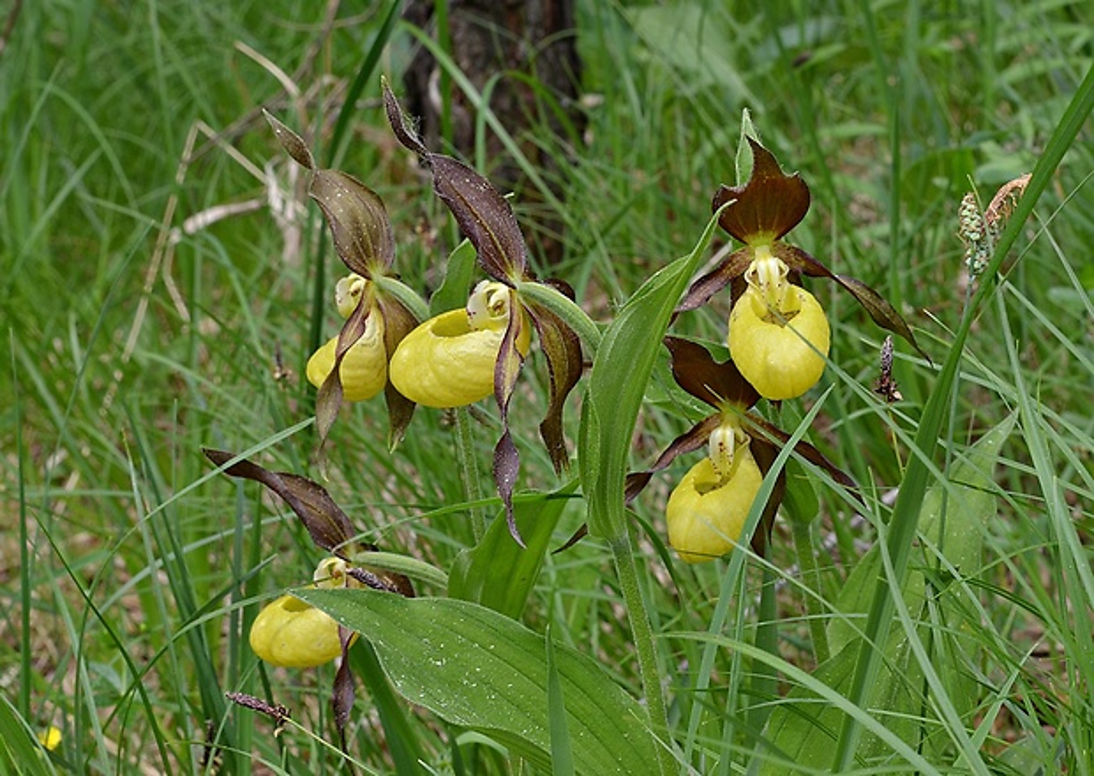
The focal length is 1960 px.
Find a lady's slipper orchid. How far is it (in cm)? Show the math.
Location: (510, 274)
Endpoints: (387, 87), (517, 538)
Span in pixels = sqrt((517 - 387)^2 + (538 - 87)^2) = 469 px
Actual span: about 11.4 cm
Distance from the camera = focal length * actual span / span in pixels = 1960 * 11.4 / 469 = 47.6 cm
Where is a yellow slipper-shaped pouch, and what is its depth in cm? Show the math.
Location: (456, 351)
Endpoints: (404, 395), (509, 305)
Span in pixels = sqrt((509 - 404)^2 + (395 - 305)^2) = 138 px
Actual span: about 3.4 cm
Distance from the camera = focal length * actual span / span in pixels = 1960 * 3.4 / 138 = 48.3 cm
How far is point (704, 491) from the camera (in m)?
0.51
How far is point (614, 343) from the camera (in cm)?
44.2
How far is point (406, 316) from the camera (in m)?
0.54
